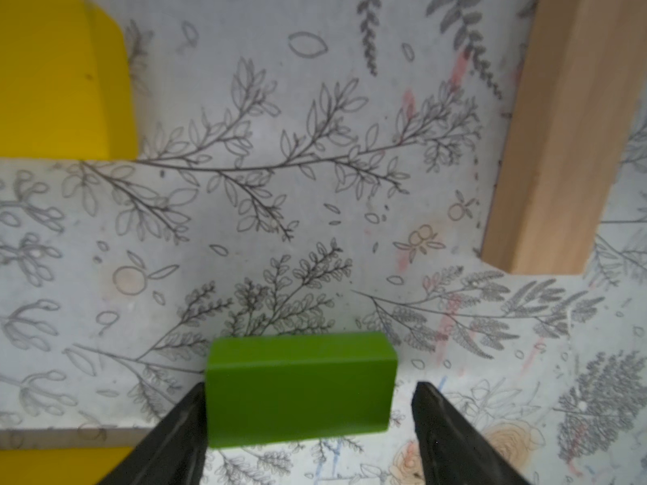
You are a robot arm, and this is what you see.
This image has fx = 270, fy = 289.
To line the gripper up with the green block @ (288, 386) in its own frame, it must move 1.3 centimeters up.
